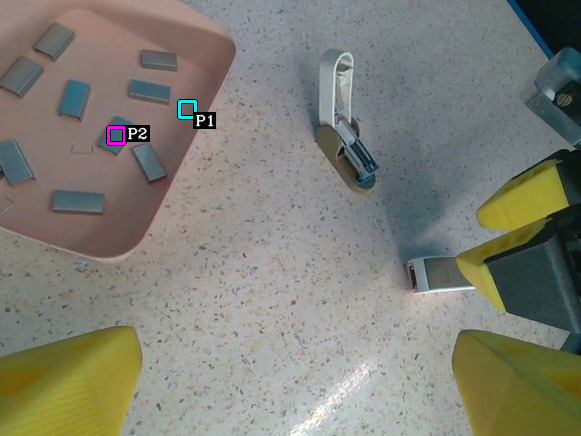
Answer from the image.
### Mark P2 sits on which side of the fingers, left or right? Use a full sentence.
For alignment with mark P2, the direction of travel is left.

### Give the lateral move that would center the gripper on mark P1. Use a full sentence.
I need to move sideways to line up with mark P1, and the move is 0.082 m to the left.

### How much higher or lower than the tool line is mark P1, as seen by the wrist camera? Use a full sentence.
In the wrist camera image, the vertical offset of mark P1 from the gripper's pointing line is 0.025 m up.

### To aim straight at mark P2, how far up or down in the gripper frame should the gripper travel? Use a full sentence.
Relative to where the jaws point in the wrist view, mark P2 is 0.015 m up.

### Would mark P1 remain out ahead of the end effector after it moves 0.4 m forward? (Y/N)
N

